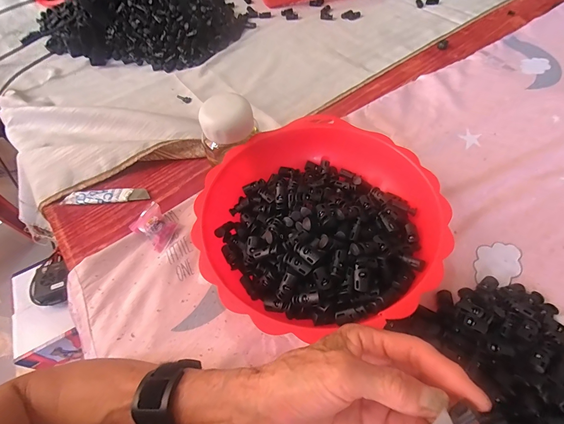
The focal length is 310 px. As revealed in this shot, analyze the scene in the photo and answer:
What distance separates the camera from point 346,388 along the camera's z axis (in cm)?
17.4

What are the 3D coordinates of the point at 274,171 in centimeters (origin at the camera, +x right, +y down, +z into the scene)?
(-1.0, -5.1, 38.8)

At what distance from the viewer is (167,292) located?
33.7cm

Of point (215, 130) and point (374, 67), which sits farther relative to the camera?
point (374, 67)

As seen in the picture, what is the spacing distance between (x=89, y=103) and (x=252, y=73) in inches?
11.66

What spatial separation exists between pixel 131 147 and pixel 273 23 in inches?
17.59

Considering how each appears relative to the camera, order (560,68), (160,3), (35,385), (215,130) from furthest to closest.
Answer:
(160,3) → (560,68) → (215,130) → (35,385)

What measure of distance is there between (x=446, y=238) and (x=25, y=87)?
2.431 feet

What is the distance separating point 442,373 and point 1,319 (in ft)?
4.370

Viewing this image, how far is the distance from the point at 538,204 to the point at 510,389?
242mm

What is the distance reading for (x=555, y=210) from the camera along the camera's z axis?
1.200 feet

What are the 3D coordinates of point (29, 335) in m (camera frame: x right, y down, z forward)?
(-0.542, 0.264, 0.656)

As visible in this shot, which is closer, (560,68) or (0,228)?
(560,68)

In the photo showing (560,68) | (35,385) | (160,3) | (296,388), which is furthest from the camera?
(160,3)

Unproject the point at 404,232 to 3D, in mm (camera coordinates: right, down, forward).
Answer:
(125, 21, 312)

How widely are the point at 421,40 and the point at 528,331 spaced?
0.555 metres

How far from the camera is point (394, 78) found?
1.744ft

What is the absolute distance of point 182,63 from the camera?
583 mm

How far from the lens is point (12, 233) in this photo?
38.84 inches

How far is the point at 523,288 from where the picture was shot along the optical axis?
0.308 metres

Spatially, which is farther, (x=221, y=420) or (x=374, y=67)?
(x=374, y=67)

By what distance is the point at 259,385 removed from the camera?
19.6 cm

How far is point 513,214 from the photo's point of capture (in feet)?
1.197
